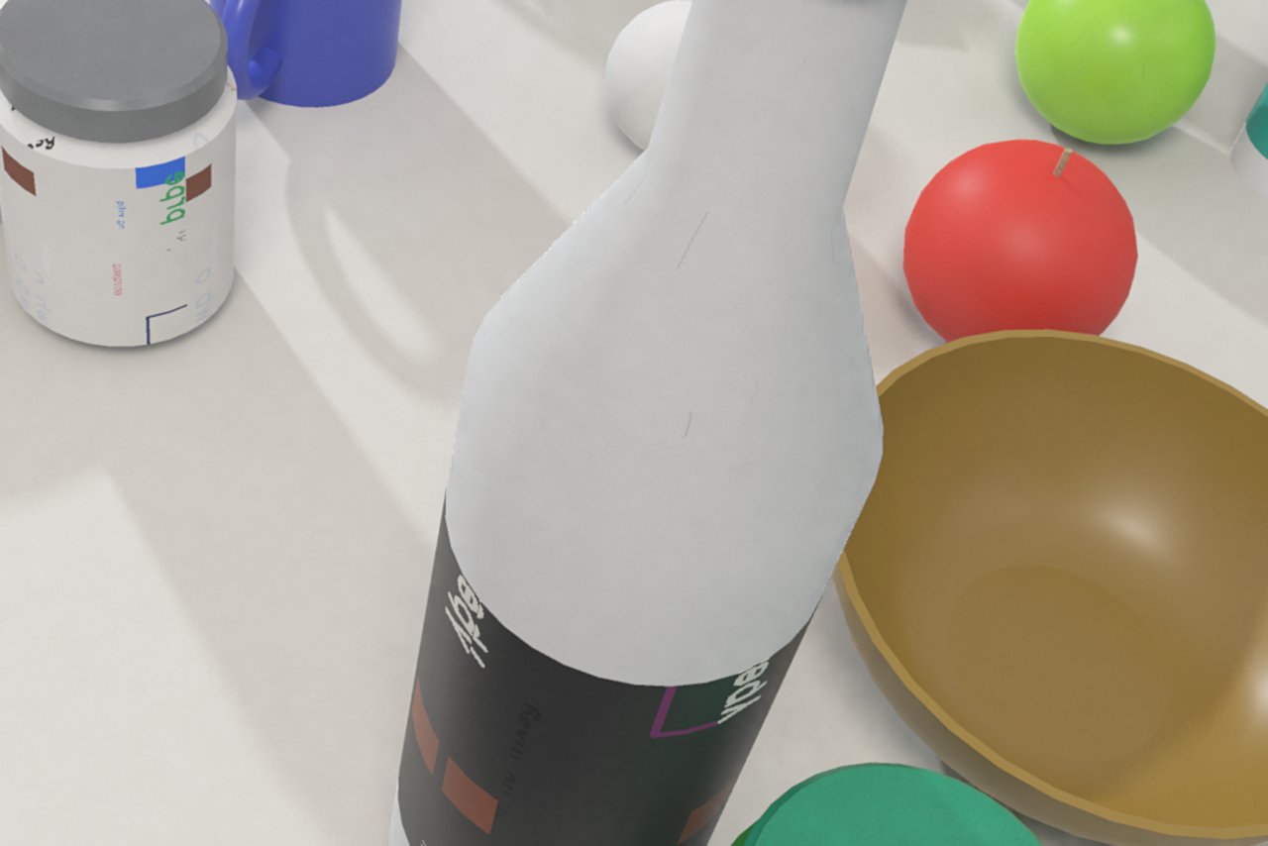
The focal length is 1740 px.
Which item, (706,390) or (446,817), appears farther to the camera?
(446,817)

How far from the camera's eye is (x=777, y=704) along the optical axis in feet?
1.628

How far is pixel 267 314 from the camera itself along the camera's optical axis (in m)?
0.557

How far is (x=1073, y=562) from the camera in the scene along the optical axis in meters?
0.545

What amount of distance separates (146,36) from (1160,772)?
35.4cm

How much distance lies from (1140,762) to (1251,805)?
35 mm

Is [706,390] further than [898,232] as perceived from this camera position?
No

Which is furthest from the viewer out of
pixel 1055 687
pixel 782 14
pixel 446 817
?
pixel 1055 687

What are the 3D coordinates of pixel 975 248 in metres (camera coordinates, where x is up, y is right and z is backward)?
(0.056, 0.109, -0.557)

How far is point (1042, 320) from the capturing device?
559mm

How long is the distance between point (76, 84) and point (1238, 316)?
1.366 ft

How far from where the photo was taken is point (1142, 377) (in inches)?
21.27

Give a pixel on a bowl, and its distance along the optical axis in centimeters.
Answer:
[1074, 582], 54.1 centimeters

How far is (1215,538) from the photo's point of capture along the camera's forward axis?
21.28 inches

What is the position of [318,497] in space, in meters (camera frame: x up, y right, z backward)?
(-0.022, -0.093, -0.514)

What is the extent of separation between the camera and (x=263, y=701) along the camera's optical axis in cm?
46.7

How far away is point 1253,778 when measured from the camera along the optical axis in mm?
487

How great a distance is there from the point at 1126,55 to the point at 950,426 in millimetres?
195
